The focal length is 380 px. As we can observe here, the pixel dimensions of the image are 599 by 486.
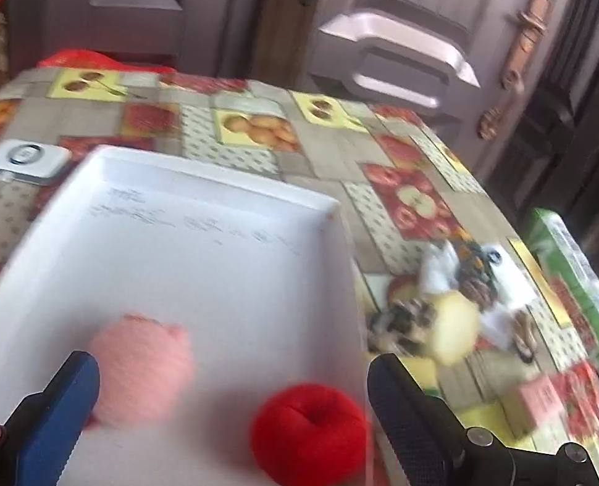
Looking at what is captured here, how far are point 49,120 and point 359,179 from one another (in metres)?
0.434

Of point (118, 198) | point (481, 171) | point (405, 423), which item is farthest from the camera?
point (481, 171)

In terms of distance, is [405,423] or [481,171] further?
[481,171]

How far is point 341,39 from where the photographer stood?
33.61 inches

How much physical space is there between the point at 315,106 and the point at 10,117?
510mm

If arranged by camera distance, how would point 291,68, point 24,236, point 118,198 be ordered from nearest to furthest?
point 24,236 < point 118,198 < point 291,68

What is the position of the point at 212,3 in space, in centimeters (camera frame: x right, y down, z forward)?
(-17.1, -54.9, 72.6)

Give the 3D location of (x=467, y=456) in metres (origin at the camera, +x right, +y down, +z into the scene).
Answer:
(0.039, 0.045, 0.069)

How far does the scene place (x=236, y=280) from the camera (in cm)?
32.0

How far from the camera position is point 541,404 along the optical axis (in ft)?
0.970

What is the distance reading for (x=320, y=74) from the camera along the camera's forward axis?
0.915m

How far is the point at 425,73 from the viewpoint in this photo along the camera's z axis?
3.127 feet

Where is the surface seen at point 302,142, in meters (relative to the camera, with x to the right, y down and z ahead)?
(0.007, -0.150, 0.554)

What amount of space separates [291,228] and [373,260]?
95 mm

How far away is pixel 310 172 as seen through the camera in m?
0.501

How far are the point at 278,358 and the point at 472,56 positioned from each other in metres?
1.056

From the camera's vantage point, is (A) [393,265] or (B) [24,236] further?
(A) [393,265]

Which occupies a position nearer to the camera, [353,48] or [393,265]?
[393,265]

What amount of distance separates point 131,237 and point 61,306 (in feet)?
0.308

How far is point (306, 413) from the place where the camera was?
0.669ft

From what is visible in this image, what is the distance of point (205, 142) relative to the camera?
473 millimetres

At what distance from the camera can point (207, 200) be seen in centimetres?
37.9

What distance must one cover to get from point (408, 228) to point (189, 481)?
388mm
